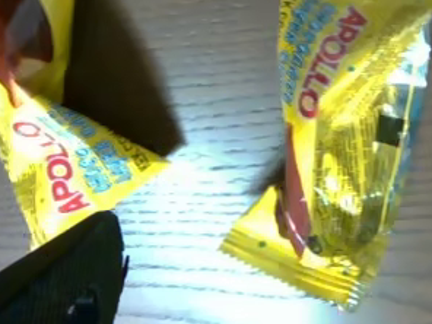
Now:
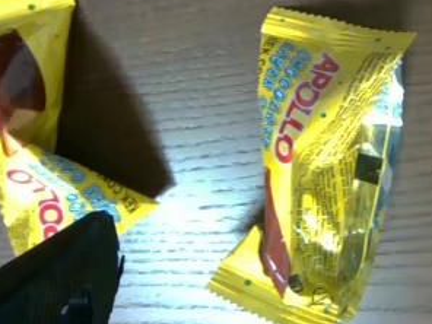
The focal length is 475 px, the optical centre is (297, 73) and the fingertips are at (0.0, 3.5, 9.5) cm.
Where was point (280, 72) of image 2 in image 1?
[304, 25]
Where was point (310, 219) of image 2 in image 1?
[329, 180]
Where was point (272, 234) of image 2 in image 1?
[292, 193]
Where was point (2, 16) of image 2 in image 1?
out of view
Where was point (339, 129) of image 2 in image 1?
[364, 86]
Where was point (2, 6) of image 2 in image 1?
out of view
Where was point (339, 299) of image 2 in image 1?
[358, 262]
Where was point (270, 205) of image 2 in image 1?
[292, 162]
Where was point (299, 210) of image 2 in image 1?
[319, 170]
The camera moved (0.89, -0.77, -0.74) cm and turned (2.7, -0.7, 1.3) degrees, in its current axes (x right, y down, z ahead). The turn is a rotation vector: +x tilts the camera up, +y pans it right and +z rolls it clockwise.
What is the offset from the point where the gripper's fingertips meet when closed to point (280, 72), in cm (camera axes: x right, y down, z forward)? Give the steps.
Same point in image 1: (304, 25)
Lens distortion: small
With the camera's turn undone = (304, 25) rotated by (-2.7, 0.7, -1.3) degrees = (309, 47)
Shift in x = 309 - 280 = 29 px
Pixels from centre = 309 - 297 = 12 px
Depth = (focal length * move right - pixels from centre * move ahead) / shift = (475 * 0.89 - 12 * (-0.74)) / 29 = (422.75 - (-8.88)) / 29 = 431.63 / 29 = 14.9 cm
Right of the camera = (x - centre x) * depth / focal length = (280 - 297) * 14.9 / 475 = -0.5 cm
Down from the camera = (y - centre y) * depth / focal length = (72 - 73) * 14.9 / 475 = 0.0 cm
From the fingertips = (right, down, depth) - fingertips = (-0.5, 0.0, 14.9) - (0.0, 3.5, 9.5) = (-0.5, -3.5, 5.4) cm
If I closed now, would that point be between the fingertips? no
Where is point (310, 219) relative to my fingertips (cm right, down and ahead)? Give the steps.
Same point in image 1: (329, 180)
Lens distortion: small
With the camera's turn undone = (329, 180) rotated by (-2.7, 0.7, -1.3) degrees = (338, 203)
Shift in x = 338 - 310 = 28 px
Pixels from centre = 338 - 297 = 41 px
Depth = (focal length * move right - pixels from centre * move ahead) / shift = (475 * 0.89 - 41 * (-0.74)) / 28 = (422.75 - (-30.34)) / 28 = 453.09 / 28 = 16.2 cm
Right of the camera = (x - centre x) * depth / focal length = (310 - 297) * 16.2 / 475 = 0.4 cm
Down from the camera = (y - centre y) * depth / focal length = (219 - 73) * 16.2 / 475 = 5.0 cm
From the fingertips = (right, down, depth) - fingertips = (0.4, 5.0, 16.2) - (0.0, 3.5, 9.5) = (0.4, 1.5, 6.7) cm
If I closed now, would that point be between the fingertips? no
